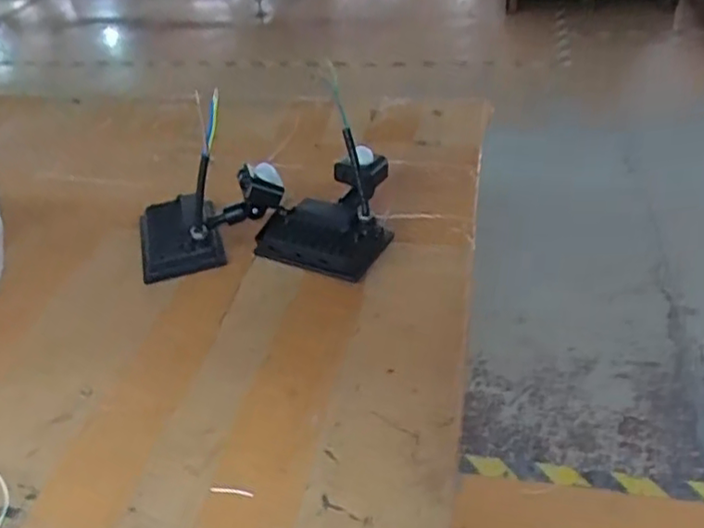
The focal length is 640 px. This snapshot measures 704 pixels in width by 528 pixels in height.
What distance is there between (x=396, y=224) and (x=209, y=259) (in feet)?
0.576

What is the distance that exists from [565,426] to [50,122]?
1.160 m

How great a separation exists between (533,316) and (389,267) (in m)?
1.089

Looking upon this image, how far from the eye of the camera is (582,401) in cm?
146.0

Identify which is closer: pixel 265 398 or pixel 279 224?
pixel 265 398

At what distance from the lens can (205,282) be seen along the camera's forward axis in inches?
22.25

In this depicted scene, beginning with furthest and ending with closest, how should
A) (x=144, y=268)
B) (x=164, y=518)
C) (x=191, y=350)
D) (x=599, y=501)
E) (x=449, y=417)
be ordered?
(x=599, y=501)
(x=144, y=268)
(x=191, y=350)
(x=449, y=417)
(x=164, y=518)

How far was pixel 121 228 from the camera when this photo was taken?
0.650 metres

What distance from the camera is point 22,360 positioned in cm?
51.1

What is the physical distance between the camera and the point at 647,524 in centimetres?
119.6

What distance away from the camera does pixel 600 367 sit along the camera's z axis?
1.532m

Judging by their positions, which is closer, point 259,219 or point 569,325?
point 259,219

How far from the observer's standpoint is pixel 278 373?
1.557 feet

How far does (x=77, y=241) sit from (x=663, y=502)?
1185mm

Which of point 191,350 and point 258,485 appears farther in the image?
point 191,350

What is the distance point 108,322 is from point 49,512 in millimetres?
179

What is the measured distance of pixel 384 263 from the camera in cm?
56.2

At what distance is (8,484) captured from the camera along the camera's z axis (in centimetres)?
41.4

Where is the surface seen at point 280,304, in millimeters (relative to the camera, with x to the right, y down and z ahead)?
(-60, 34, 537)

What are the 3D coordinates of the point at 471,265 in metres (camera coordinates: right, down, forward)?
(0.105, 0.001, 0.567)

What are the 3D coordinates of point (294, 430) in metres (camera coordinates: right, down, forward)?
(-0.039, 0.112, 0.431)

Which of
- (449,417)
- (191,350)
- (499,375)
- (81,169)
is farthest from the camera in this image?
(499,375)

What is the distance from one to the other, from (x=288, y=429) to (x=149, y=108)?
59.5 cm
